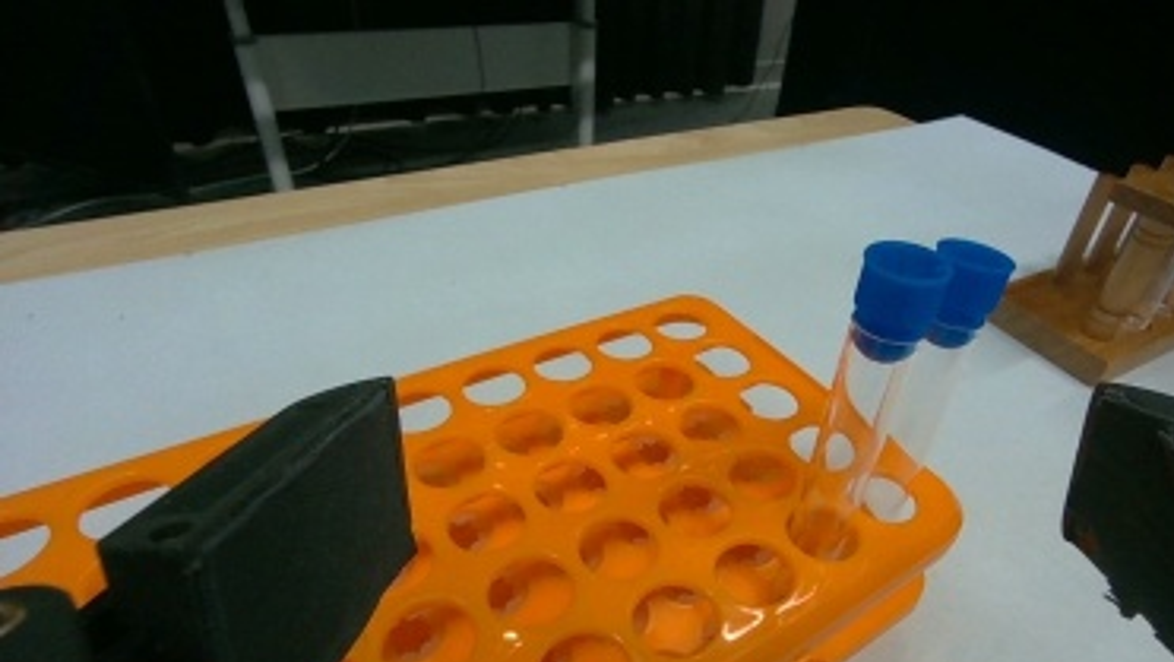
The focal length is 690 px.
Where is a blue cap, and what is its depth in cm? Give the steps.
Location: (906, 273)
Edges: (883, 360), (912, 244)
Span in pixels = sqrt((912 - 883)^2 + (360 - 244)^2) = 120 px
Real span: about 2.3 cm
Depth = focal length * real span / span in pixels = 690 * 2.3 / 120 = 13.2 cm
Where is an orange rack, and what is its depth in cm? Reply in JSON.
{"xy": [609, 616], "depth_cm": 14.6}
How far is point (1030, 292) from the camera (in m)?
0.34
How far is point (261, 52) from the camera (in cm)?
140.5
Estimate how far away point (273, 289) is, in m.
0.31
